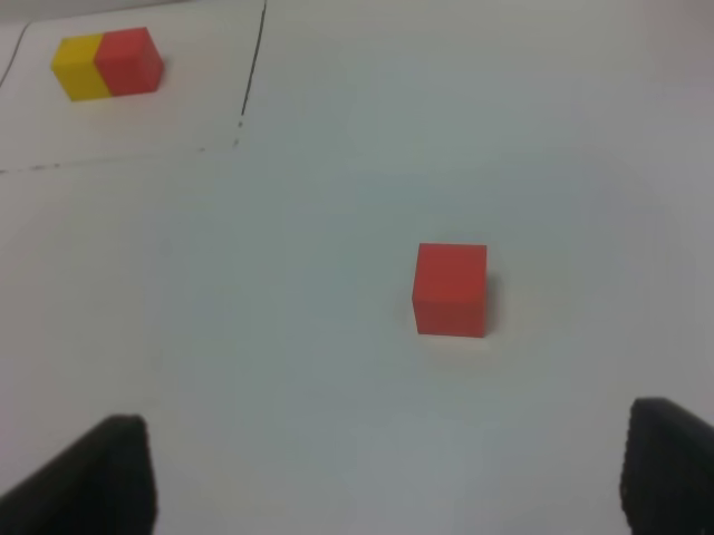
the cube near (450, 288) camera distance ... 37.2 centimeters.
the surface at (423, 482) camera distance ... 34.4 centimeters.
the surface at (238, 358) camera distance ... 41.2 centimeters.
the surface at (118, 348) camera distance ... 43.4 centimeters.
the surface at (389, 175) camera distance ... 48.7 centimeters.
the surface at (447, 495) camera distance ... 33.8 centimeters.
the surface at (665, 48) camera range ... 51.5 centimeters.
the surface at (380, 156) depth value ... 50.0 centimeters.
